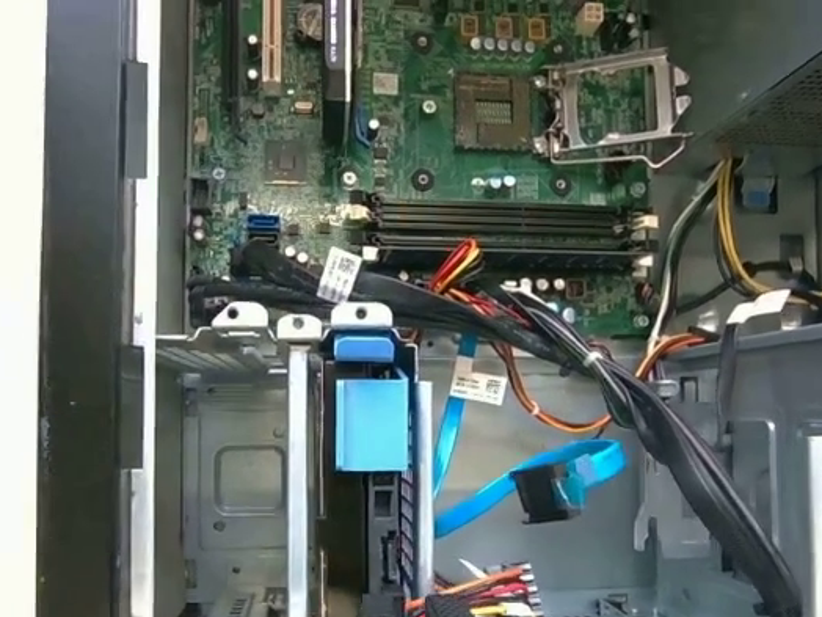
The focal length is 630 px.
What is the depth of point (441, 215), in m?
0.318
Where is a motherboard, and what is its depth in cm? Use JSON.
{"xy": [366, 126], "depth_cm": 32.4}
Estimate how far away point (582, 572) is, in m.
0.343
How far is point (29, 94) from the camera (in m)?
0.329
